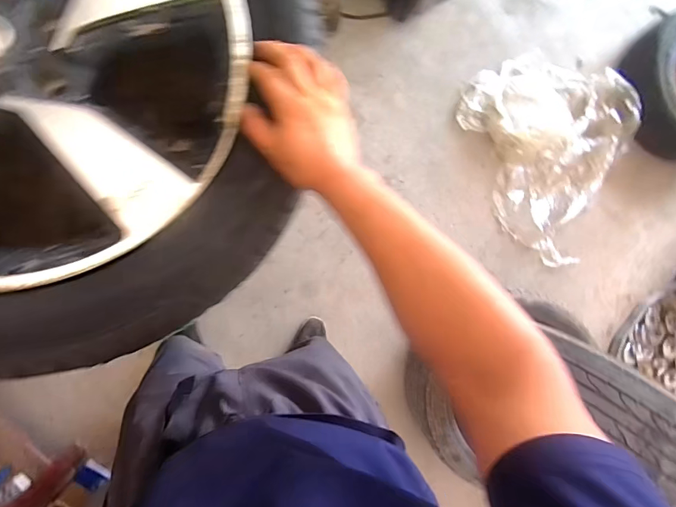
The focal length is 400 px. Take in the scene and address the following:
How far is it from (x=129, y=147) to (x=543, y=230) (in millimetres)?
1464

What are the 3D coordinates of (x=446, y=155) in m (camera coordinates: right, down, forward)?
(0.395, -0.358, 1.442)

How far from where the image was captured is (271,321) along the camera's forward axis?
1.329m

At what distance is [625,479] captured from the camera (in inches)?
8.52

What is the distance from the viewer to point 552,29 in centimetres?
156.6

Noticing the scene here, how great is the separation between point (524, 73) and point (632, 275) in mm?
921

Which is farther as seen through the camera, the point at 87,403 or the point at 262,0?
the point at 87,403

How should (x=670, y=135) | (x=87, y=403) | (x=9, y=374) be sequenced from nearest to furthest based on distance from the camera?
(x=9, y=374) < (x=87, y=403) < (x=670, y=135)

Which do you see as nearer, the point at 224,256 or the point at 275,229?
the point at 224,256

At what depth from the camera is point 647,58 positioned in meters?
1.472

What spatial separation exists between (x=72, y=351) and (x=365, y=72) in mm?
1270

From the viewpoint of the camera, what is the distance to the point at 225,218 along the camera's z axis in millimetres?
410

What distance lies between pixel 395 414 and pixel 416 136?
95.2cm

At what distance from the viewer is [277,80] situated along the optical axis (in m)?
0.390

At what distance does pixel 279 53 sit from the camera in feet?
1.301

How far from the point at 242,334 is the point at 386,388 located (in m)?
0.498

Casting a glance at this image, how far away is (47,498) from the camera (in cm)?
101.7

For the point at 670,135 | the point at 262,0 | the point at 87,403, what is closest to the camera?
the point at 262,0

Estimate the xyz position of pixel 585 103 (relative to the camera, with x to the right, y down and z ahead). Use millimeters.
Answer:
(945, -574, 1502)

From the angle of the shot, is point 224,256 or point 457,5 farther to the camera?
point 457,5

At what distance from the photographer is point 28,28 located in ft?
1.324

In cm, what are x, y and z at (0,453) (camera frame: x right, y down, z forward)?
(-86.8, 51.4, 102.8)

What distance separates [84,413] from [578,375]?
4.447 feet
